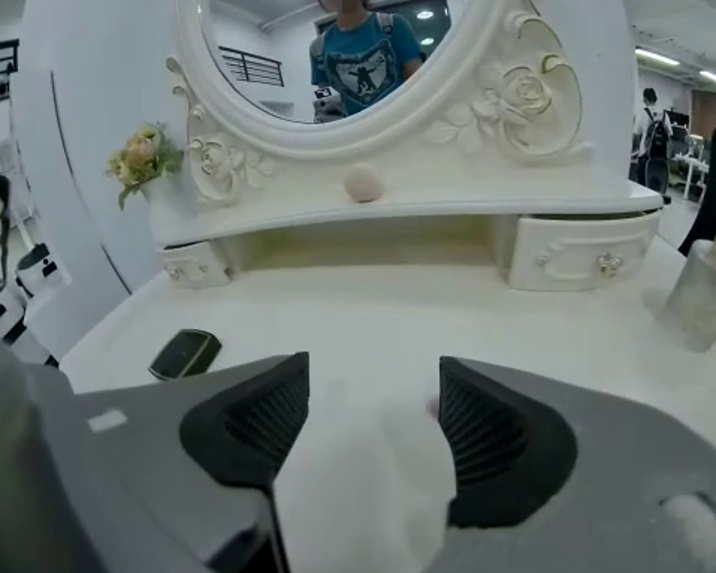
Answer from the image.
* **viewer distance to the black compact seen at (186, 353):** 7.9 in
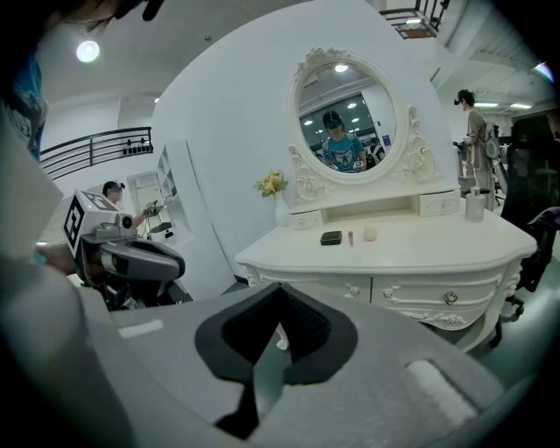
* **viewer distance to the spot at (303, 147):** 23.9 in
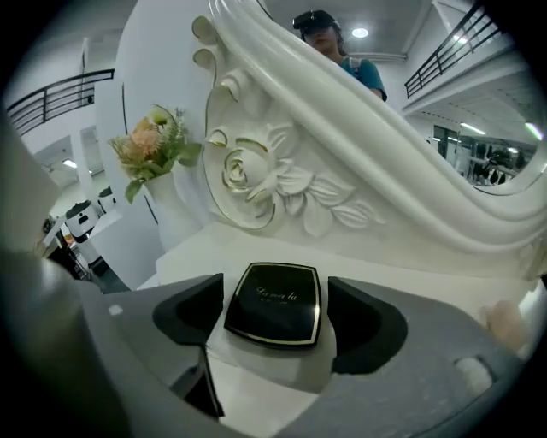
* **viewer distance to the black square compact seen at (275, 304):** 3.2 in
